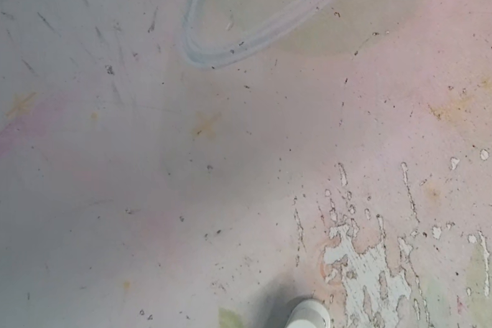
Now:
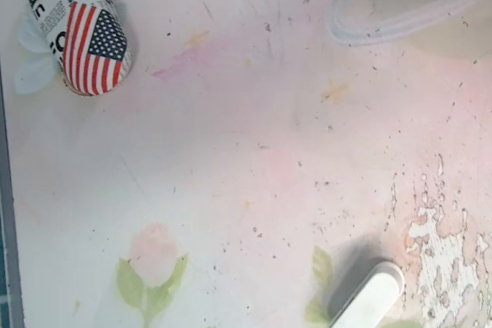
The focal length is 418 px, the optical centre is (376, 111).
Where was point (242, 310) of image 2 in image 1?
out of view
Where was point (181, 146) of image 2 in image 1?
[27, 240]
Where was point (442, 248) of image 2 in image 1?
[364, 265]
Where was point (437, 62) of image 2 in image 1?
[316, 63]
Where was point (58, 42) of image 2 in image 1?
out of view
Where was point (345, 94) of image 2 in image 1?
[219, 124]
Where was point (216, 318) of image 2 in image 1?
out of view
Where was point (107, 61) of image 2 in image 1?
out of view
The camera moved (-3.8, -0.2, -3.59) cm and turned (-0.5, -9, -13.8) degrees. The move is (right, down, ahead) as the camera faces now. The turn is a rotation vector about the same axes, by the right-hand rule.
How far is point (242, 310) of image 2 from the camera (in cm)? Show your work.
Same point in image 1: out of view, so can't triangulate
Depth ≈ 32.4 cm
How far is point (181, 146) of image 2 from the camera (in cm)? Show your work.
Same point in image 1: (27, 240)
Lens distortion: small, but non-square pixels can throw off triangulation
Depth ≈ 35.6 cm
